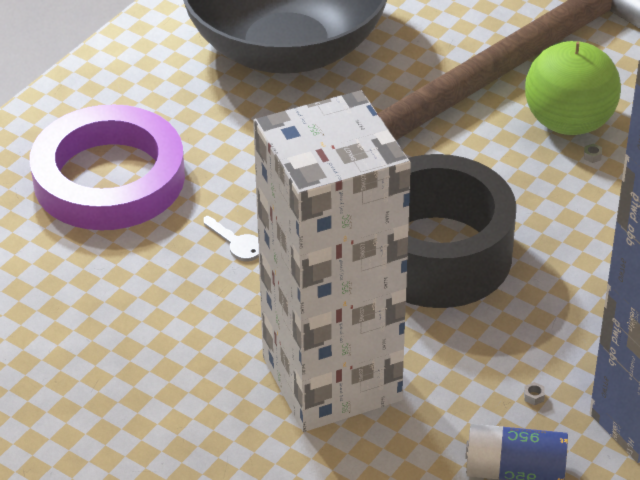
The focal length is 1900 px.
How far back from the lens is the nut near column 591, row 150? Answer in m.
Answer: Around 1.42 m.
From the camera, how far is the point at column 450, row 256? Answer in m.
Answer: Around 1.27 m.
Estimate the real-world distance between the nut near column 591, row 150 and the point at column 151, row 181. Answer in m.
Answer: Around 0.33 m.
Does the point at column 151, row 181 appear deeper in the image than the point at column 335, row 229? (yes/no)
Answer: Yes.
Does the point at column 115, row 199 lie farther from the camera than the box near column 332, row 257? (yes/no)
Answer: Yes.
